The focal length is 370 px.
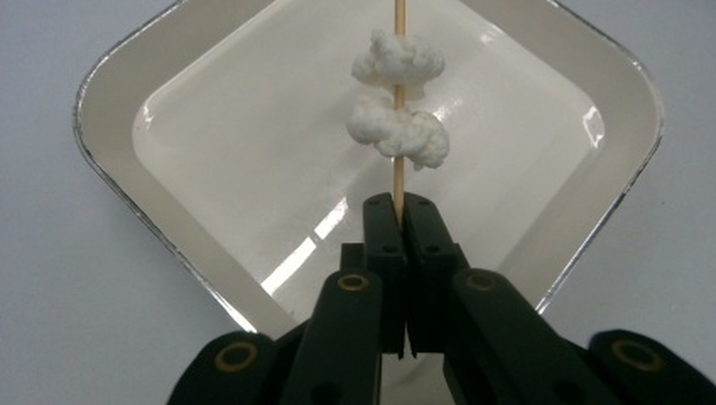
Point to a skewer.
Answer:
[399,102]

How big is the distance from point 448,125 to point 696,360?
4.29 inches

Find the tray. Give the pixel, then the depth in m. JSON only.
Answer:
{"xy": [108, 108], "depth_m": 0.118}

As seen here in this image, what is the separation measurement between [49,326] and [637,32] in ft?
0.795

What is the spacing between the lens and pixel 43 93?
5.22 inches

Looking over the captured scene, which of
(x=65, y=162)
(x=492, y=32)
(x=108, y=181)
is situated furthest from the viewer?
(x=492, y=32)

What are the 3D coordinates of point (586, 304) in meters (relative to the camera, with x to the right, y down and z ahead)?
(0.075, 0.033, 0.119)

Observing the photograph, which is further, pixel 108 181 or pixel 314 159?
pixel 314 159

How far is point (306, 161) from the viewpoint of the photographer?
127mm

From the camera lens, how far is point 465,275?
0.230 ft

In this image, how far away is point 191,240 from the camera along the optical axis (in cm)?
10.9

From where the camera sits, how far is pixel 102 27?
142 millimetres

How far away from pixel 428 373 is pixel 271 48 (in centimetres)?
12.6

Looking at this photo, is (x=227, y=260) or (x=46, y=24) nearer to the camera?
(x=227, y=260)

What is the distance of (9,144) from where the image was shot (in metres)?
0.126

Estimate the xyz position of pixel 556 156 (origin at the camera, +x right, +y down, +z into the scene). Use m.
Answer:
(0.072, -0.017, 0.132)

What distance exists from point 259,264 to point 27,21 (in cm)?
13.4

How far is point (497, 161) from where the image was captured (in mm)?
130

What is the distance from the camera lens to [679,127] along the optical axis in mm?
141
